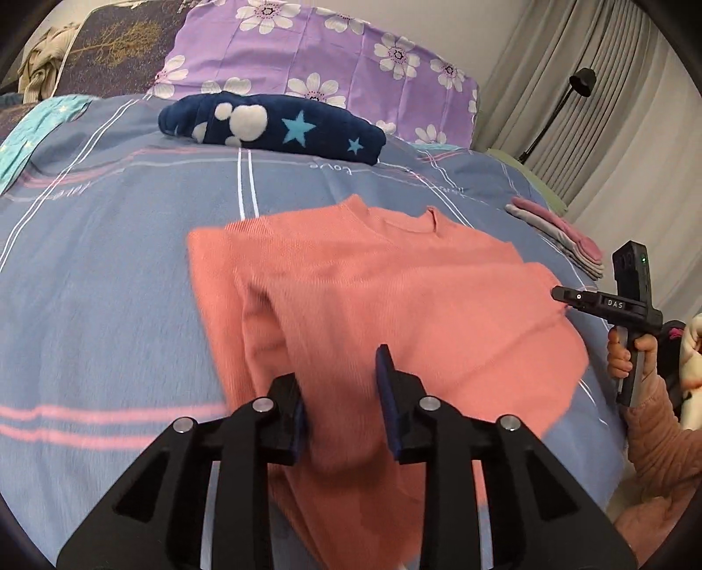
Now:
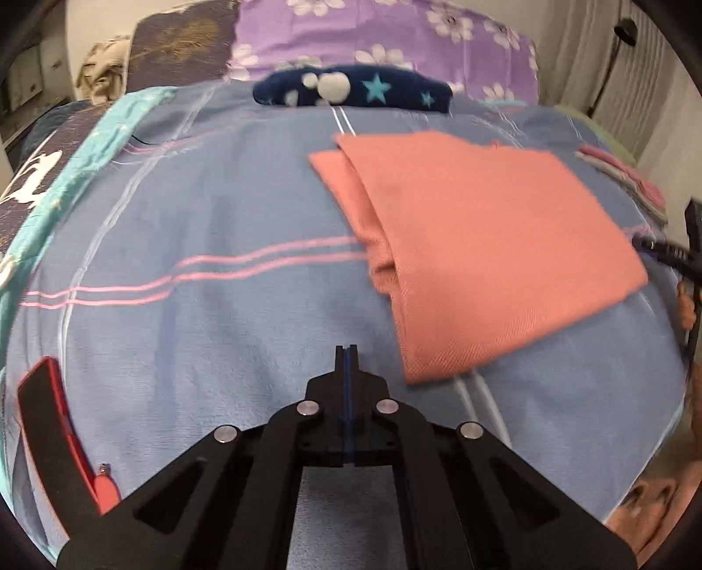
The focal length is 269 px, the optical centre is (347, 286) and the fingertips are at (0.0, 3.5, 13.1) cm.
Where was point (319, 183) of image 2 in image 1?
[189, 290]
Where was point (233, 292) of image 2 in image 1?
[96, 470]
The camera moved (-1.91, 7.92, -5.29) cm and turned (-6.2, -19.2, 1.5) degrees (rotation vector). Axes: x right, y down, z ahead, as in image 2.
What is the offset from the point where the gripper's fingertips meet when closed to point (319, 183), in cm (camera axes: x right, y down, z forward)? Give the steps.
Same point in image 1: (189, 290)
Lens distortion: too large to triangulate
Estimated depth ≈ 21.9 cm
Right of the camera ≈ -2.4 cm
Down from the camera ≈ -8.9 cm
From the fingertips = (right, down, depth) − fingertips = (-2.4, -8.9, 21.9) − (0.0, 3.5, 13.1) = (-2.4, -12.4, 8.8) cm
Would the fingertips close on that exact spot? no
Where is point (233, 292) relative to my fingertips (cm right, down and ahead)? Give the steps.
Same point in image 1: (96, 470)
Lens distortion: too large to triangulate
Estimated depth ≈ 15.4 cm
Right of the camera ≈ -6.9 cm
Down from the camera ≈ 0.4 cm
From the fingertips = (right, down, depth) − fingertips = (-6.9, 0.4, 15.4) − (0.0, 3.5, 13.1) = (-6.9, -3.1, 2.3) cm
Would the fingertips close on that exact spot? no
